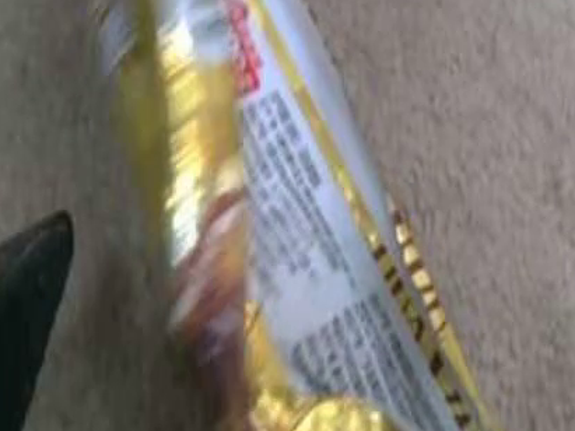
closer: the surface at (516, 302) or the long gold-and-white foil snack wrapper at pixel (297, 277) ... long gold-and-white foil snack wrapper at pixel (297, 277)
